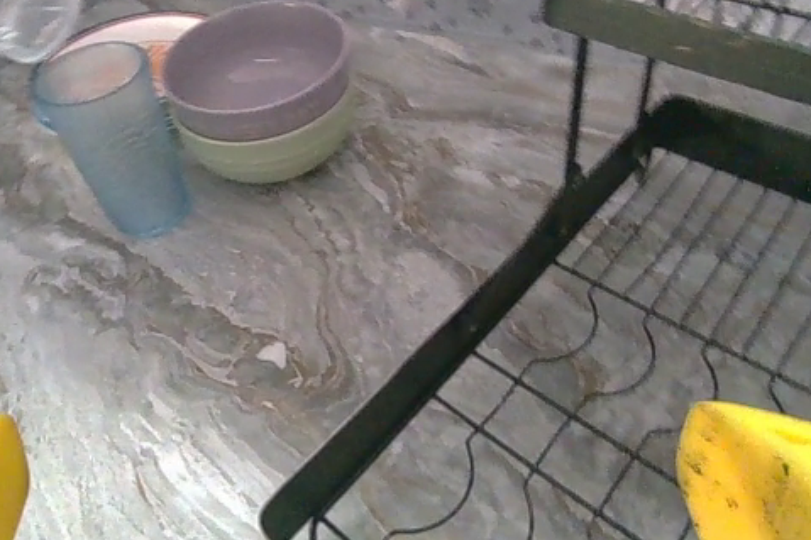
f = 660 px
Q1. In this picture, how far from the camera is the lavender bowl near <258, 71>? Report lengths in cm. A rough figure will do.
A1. ~59 centimetres

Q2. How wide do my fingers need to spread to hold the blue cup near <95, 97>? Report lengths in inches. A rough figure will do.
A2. ~3 inches

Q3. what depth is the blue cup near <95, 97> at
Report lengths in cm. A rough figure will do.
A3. ~48 centimetres

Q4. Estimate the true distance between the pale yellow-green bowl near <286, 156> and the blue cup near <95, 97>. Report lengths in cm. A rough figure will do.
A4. ~15 centimetres

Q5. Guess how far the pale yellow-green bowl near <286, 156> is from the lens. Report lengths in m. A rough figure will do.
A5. ~0.51 metres

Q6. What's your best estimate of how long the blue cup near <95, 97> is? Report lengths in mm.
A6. ~156 millimetres

